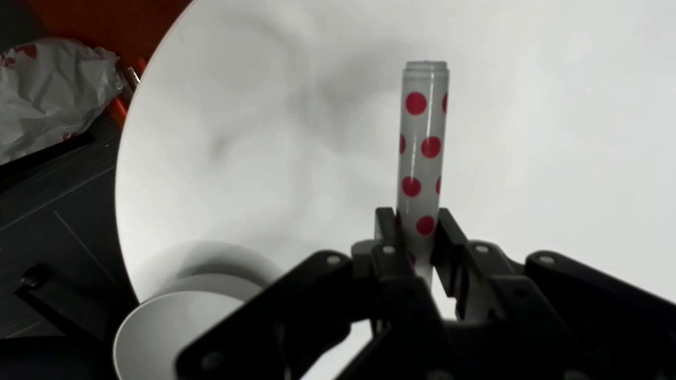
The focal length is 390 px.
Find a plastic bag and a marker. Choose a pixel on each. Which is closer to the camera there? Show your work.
Plastic bag: at (52, 100), depth ≈ 86.4 cm
Marker: at (421, 158), depth ≈ 13.8 cm
Comparison: 13.8 < 86.4
Answer: marker
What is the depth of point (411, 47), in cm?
31.5
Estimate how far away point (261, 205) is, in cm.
37.1
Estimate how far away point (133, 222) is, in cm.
37.6
